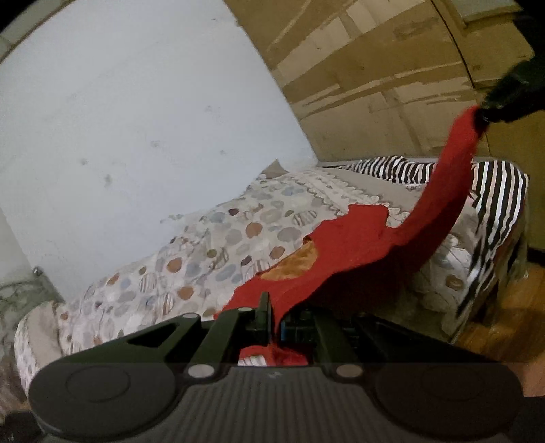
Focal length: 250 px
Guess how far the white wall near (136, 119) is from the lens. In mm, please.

1370

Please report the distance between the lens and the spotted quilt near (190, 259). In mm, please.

789

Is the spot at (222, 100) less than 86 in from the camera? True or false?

true

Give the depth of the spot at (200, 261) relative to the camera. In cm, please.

79.7

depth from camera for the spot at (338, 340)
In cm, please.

8.0

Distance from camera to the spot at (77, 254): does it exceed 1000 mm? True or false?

true

